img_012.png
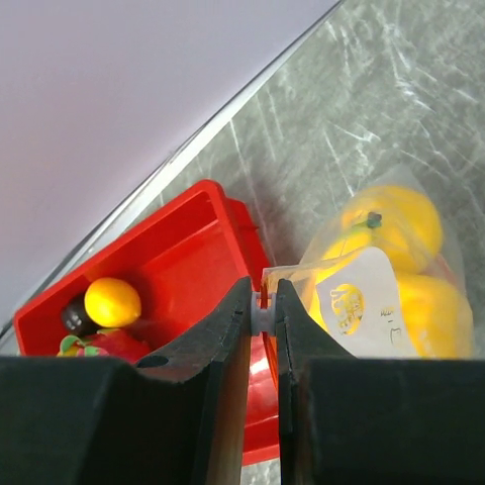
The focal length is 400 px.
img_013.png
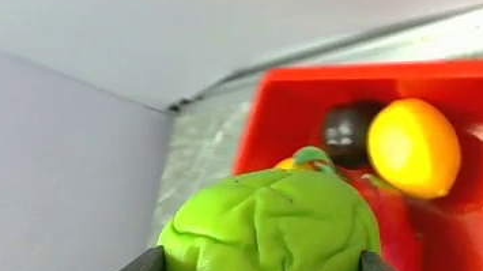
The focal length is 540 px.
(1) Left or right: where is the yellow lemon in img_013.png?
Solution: Right
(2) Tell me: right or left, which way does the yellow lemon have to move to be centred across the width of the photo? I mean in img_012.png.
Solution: Right
